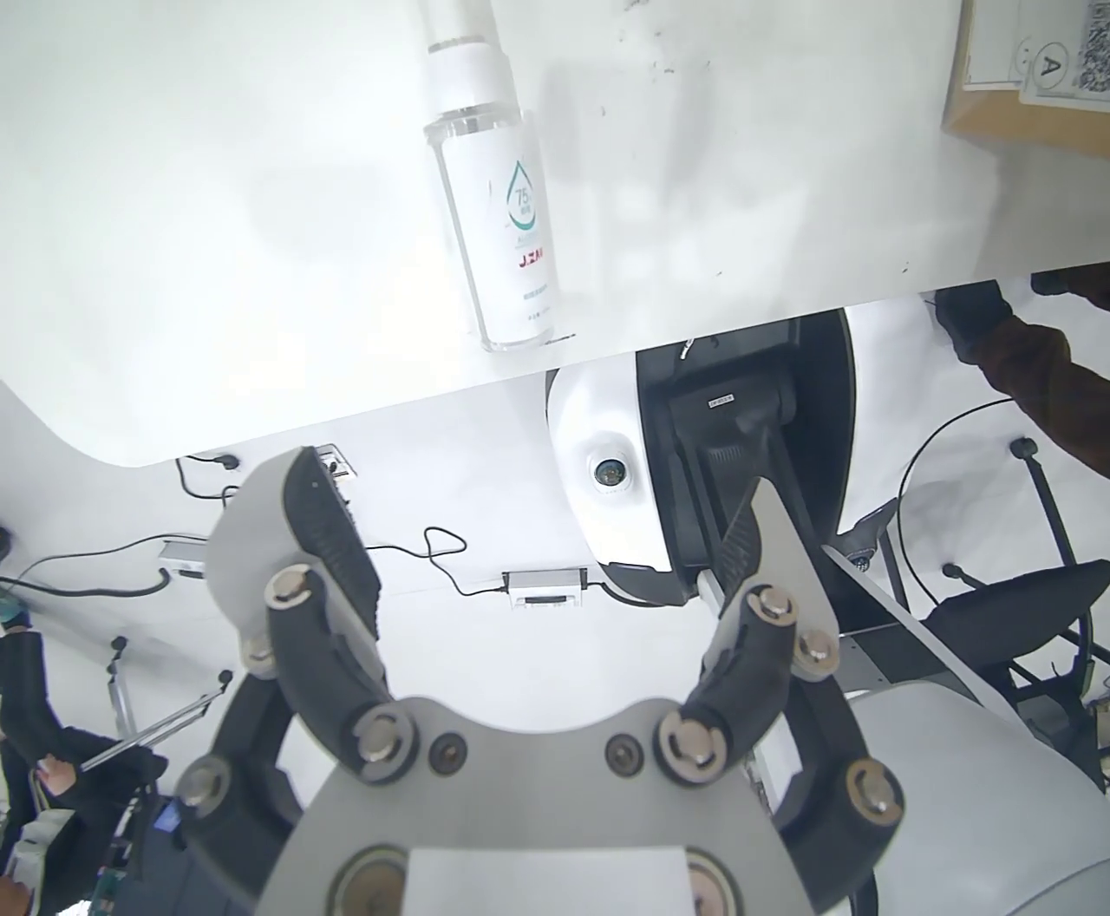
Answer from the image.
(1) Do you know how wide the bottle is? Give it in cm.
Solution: approximately 3.5 centimeters
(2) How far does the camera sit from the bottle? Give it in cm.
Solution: approximately 14.6 centimeters
